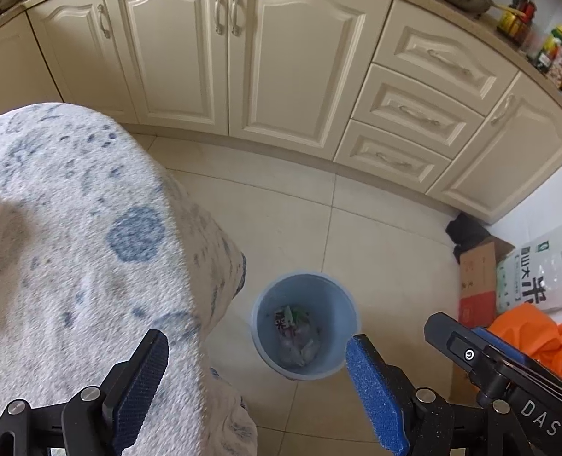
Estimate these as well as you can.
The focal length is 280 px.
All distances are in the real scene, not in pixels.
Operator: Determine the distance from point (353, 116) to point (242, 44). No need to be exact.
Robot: 40 cm.
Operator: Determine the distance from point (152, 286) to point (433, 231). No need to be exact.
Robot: 117 cm.
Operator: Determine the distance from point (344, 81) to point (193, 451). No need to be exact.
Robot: 87 cm.
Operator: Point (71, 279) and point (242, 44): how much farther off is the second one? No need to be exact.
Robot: 55 cm.
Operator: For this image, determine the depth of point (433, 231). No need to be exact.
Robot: 108 cm.
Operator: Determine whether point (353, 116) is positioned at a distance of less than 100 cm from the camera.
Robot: Yes.
